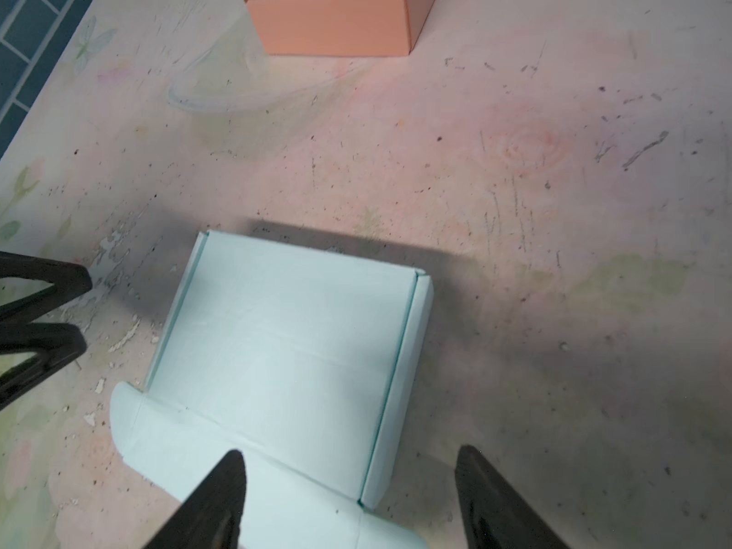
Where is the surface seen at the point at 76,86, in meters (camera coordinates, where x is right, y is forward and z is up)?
(-0.406, 0.418, 0.246)

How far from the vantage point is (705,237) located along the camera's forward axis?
0.17 meters

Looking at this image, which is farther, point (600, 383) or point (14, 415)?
point (14, 415)

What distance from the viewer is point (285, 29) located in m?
0.28

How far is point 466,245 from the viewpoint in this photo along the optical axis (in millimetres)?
195

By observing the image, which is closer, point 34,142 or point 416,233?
point 416,233

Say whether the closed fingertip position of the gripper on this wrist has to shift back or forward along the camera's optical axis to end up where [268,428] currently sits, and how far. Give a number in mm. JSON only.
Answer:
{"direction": "forward", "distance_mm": 59}

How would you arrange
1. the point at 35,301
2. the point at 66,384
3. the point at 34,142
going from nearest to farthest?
1. the point at 35,301
2. the point at 66,384
3. the point at 34,142

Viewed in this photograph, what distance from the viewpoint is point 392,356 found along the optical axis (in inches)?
5.74

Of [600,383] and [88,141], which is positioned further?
[88,141]

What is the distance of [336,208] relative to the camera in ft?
0.76

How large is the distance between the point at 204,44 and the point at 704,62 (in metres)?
0.43

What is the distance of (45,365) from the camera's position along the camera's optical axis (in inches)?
4.90

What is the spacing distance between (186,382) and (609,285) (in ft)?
0.78

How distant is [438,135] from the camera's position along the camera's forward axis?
22.5 centimetres

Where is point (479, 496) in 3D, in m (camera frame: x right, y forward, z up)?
(0.028, 0.077, -0.052)

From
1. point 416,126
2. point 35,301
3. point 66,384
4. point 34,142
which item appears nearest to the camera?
point 35,301

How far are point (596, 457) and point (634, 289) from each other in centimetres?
8.0

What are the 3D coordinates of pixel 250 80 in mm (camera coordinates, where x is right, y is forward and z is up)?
(-115, 306, 179)

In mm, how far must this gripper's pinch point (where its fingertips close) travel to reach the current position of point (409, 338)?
66

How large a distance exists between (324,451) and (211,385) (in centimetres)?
7.5

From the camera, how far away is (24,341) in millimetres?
115

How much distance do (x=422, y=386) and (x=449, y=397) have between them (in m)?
0.01

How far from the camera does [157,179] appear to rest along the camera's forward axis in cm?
30.4

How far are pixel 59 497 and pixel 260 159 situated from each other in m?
0.30

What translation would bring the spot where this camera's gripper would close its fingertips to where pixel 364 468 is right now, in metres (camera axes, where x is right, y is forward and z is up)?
(0.006, 0.042, -0.026)

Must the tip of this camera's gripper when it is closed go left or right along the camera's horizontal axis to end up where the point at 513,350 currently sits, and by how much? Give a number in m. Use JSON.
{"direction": "right", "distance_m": 0.086}
